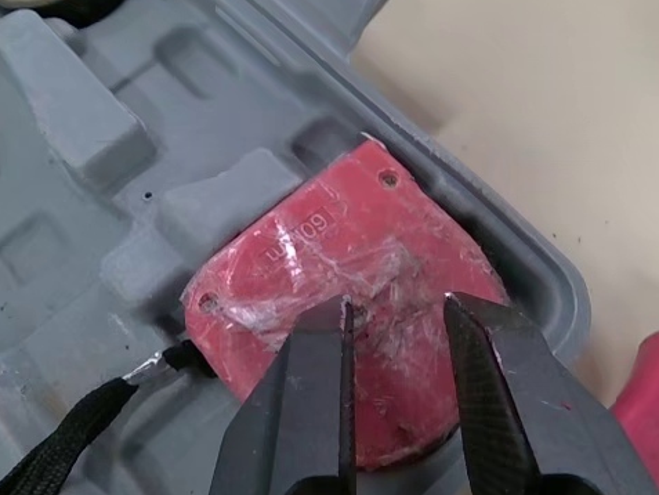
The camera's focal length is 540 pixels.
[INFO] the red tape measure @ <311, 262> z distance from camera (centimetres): 10.6
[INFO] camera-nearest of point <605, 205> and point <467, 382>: point <467, 382>
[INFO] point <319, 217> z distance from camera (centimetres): 10.9
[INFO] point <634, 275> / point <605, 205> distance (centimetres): 1.7
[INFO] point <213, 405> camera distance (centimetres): 10.8
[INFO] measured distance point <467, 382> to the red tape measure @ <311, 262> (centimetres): 3.8
